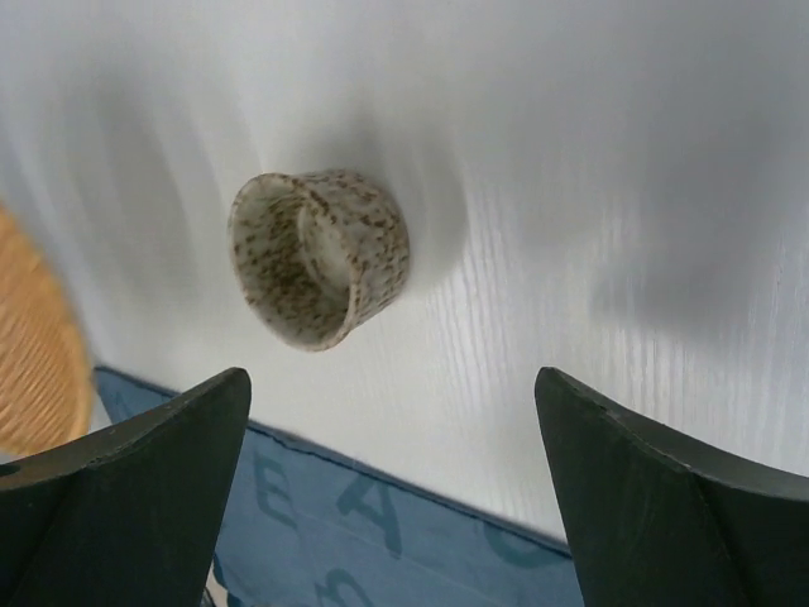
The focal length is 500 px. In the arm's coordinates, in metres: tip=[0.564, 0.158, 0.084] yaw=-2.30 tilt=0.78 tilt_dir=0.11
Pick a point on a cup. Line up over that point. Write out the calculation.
Cup: at (319, 239)
Spot straight below the gripper: (482, 315)
Offset right in the image ≈ -0.081 m
Offset up in the image ≈ 0.019 m
Image right, in the arm's axes = (cos(yaw), sin(yaw)) = (cos(-2.30), sin(-2.30)) = (-0.666, -0.746)
Image up, in the arm's axes = (-sin(yaw), cos(yaw)) = (0.746, -0.666)
Move = offset right × image right + offset up × image up = -0.081 × (-0.666, -0.746) + 0.019 × (0.746, -0.666) = (0.068, 0.048) m
New position = tip + move = (0.564, 0.158) + (0.068, 0.048) = (0.632, 0.206) m
Distance to move = √(0.068² + 0.048²) = 0.083 m
Lined up before the move (within 0.02 m)? 0.083 ≥ 0.02, so no
